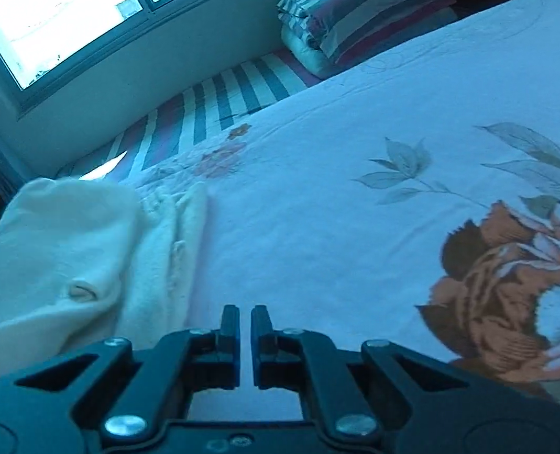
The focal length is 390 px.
Input: how far behind point x=76, y=290, depth-wise, is point x=332, y=156, in mm?
Output: 104
Input: Can the camera see the garment right now? (yes/no)
Output: yes
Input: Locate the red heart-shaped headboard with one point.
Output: not in view
